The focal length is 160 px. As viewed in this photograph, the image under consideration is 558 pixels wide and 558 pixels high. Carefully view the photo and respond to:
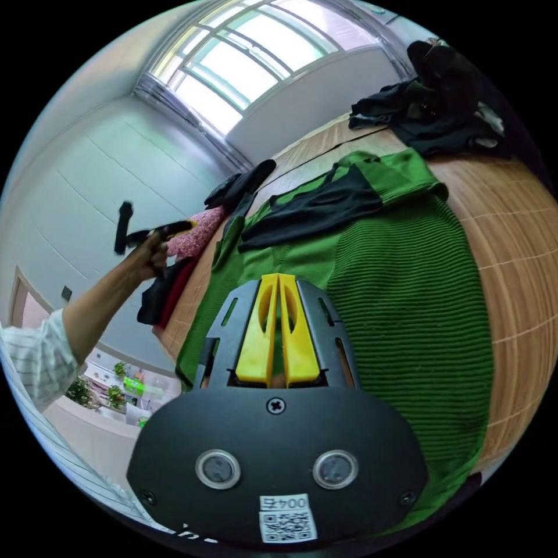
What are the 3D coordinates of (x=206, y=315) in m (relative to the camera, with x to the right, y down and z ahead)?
(-0.191, 0.079, 0.386)

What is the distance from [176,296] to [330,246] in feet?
2.556

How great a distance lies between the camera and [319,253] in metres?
0.243

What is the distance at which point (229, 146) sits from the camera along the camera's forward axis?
73.23 inches

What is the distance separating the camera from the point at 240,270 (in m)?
0.380

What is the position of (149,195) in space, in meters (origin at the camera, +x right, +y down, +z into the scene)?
(-1.492, -0.999, 1.309)

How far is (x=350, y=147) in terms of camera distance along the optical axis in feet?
1.337

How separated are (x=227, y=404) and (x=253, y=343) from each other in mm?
32

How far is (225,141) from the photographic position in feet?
5.914

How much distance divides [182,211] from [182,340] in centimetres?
181.0

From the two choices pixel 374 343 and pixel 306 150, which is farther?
pixel 306 150

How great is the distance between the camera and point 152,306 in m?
0.651

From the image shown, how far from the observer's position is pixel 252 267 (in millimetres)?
351

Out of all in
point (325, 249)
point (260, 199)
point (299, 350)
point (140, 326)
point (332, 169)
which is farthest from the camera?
point (140, 326)

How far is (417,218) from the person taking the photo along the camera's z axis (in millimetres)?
159

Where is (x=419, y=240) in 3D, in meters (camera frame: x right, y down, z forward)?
(0.166, -0.052, 0.148)

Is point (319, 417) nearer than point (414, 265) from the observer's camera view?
Yes

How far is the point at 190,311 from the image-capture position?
0.512 m

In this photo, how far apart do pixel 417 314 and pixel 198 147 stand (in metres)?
2.986

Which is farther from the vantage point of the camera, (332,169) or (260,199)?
(260,199)

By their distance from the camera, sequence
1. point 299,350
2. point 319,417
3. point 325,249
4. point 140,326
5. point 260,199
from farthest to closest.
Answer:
point 140,326, point 260,199, point 325,249, point 299,350, point 319,417

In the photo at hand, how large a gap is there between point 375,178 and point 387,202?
9.2 cm

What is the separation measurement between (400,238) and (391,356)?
142 millimetres
